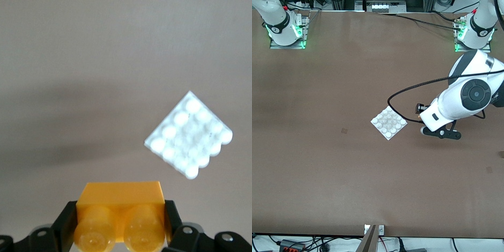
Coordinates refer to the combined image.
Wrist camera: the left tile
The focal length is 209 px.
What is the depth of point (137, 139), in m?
0.393
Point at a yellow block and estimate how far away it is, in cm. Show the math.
Pixel: (120, 194)
Edges: (118, 182), (119, 241)
Size in pixels = sqrt((119 - 118)^2 + (241 - 182)^2) = 59 px
Actual size: about 4.5 cm
Distance from the camera = focal length * actual size / size in pixels = 209 * 4.5 / 59 = 15.9 cm
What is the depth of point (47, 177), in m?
0.393
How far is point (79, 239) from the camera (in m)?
0.127
